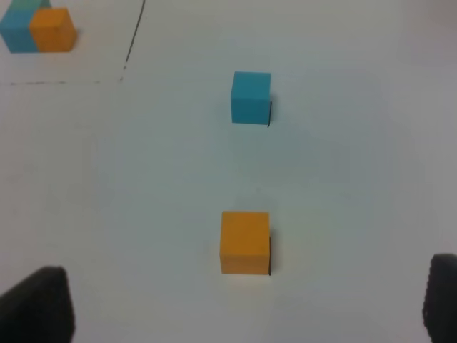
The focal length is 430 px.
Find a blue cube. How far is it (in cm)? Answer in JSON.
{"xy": [250, 96], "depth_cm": 46.4}
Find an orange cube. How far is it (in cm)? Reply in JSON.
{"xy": [245, 241], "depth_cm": 35.9}
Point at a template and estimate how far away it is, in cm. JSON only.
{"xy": [40, 28], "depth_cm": 55.0}
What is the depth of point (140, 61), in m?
0.567
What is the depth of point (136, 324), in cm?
35.5
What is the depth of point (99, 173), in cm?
45.3
